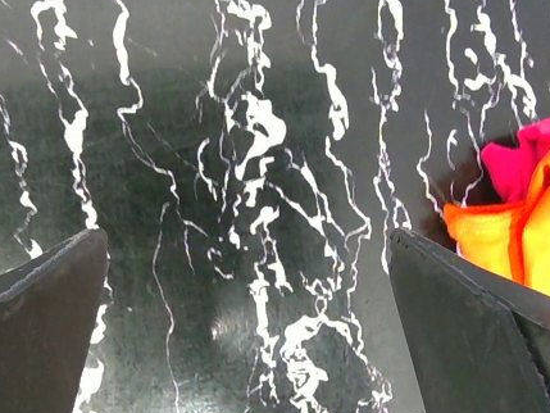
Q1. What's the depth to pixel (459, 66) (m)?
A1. 0.370

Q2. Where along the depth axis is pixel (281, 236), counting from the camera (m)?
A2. 0.339

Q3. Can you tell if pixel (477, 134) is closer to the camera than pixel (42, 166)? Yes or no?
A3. no

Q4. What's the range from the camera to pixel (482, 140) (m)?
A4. 0.368

